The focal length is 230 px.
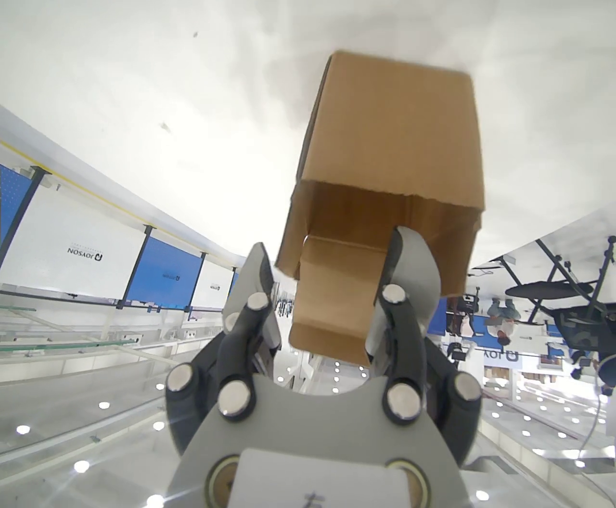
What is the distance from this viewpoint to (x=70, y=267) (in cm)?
227.4

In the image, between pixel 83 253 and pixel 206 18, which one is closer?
pixel 206 18

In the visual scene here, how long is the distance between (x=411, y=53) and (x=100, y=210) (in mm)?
3713

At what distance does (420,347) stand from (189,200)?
370 mm

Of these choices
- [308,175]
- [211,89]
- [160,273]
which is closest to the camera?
[308,175]

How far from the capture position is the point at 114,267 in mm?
2768

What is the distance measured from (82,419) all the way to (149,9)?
18.208 ft

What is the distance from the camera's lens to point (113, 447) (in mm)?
3179

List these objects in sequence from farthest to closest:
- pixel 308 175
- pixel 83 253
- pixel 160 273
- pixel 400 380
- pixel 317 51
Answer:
pixel 160 273 → pixel 83 253 → pixel 317 51 → pixel 308 175 → pixel 400 380

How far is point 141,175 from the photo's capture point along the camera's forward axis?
0.956 feet

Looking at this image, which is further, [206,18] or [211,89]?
[211,89]

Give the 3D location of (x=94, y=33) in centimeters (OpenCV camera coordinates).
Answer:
(-13.4, -12.5, 11.8)

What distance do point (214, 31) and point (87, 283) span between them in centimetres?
353.8

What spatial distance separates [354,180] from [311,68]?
82 mm

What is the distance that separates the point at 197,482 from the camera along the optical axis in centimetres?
4.4

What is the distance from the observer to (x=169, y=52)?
12.7 centimetres

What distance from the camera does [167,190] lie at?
1.064 ft

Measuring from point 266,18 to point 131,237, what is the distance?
3.870 metres

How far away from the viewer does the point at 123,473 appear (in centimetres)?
288.9

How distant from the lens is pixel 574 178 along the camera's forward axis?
0.166m

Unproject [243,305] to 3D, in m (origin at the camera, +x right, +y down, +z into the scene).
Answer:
(-0.029, 0.025, 0.091)

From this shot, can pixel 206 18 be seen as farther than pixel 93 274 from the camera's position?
No

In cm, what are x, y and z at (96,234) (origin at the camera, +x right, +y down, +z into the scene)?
(-265.4, -9.6, 257.1)
